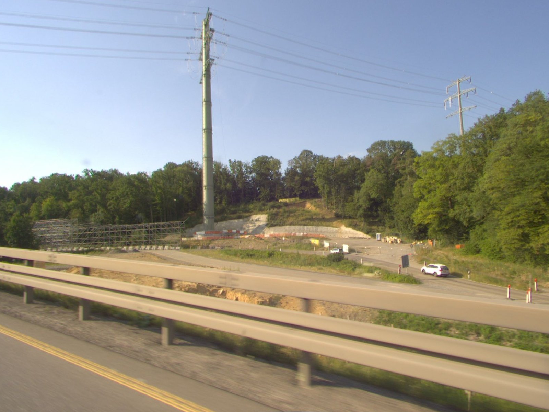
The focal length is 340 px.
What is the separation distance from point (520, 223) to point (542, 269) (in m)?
6.34

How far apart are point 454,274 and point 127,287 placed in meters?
43.9

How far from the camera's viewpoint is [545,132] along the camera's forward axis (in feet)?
130

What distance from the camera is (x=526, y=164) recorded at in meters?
42.3

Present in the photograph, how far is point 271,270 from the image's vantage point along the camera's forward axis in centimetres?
5705

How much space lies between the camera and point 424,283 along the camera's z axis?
4333 centimetres

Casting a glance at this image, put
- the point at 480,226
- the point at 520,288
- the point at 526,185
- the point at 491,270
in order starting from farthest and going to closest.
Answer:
the point at 480,226 → the point at 491,270 → the point at 526,185 → the point at 520,288

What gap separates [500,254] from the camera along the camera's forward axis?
163 ft

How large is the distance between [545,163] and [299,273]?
35.2 metres

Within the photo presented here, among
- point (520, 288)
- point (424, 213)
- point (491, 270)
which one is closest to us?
point (520, 288)

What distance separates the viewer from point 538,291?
35.9 m

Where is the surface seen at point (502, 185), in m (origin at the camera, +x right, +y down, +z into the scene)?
(31.92, -2.77, 45.41)

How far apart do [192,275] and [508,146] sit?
158 ft

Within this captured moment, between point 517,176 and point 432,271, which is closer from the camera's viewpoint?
point 517,176

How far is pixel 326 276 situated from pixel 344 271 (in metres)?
10.4

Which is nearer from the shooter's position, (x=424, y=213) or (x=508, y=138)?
(x=508, y=138)

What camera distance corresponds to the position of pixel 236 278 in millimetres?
45727

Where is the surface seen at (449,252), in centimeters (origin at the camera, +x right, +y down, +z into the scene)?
(3533, 903, 6589)

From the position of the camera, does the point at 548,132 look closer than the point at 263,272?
Yes

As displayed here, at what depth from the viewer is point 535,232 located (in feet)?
138

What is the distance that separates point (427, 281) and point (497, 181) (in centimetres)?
1587

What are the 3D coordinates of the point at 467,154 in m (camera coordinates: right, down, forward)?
(38.05, -9.76, 64.50)

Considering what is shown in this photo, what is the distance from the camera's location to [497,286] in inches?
1572
